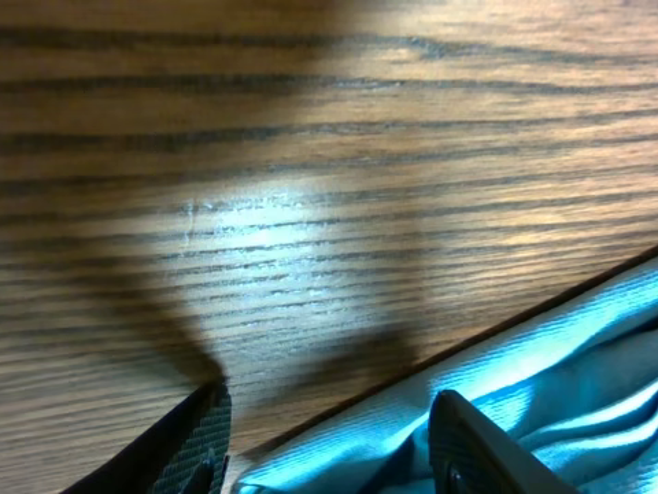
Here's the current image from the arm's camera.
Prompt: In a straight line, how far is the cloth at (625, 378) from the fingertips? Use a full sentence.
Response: The cloth sits 7.2 cm from the gripper's fingertips.

